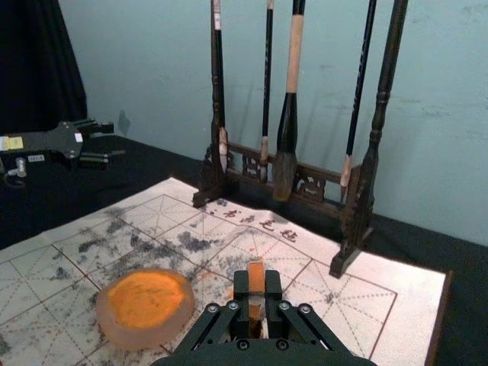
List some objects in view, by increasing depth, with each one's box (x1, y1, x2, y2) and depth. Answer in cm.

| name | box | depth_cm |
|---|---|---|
| round dish with orange paint | [96, 268, 194, 350] | 29.7 |
| white calligraphy felt mat | [0, 178, 446, 366] | 30.3 |
| calligraphy brush | [272, 0, 305, 201] | 38.0 |
| dark wooden brush stand | [193, 0, 408, 278] | 39.6 |
| calligraphy brush | [210, 0, 222, 176] | 47.5 |

